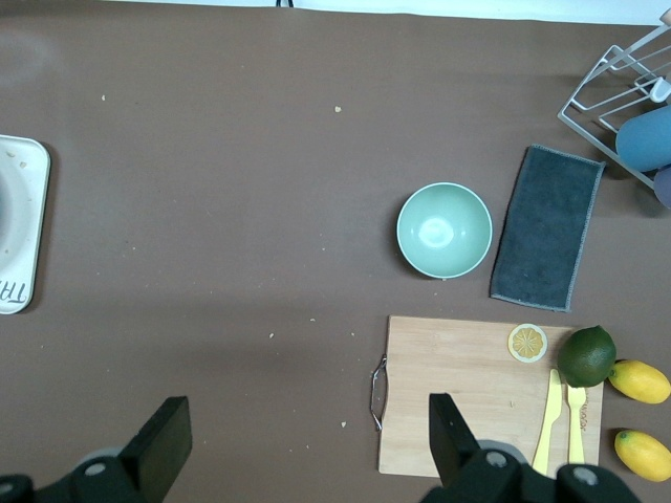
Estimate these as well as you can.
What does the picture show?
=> A brown tabletop seen from above, with a bowl, a dark cloth, a cutting board holding fruit and cutlery, a white rack and dark robot grippers.
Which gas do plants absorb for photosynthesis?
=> Carbon dioxide
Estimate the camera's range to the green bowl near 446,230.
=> Somewhere near 0.60 m.
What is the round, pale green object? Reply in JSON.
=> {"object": "bowl"}
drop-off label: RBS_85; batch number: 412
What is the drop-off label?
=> RBS_85
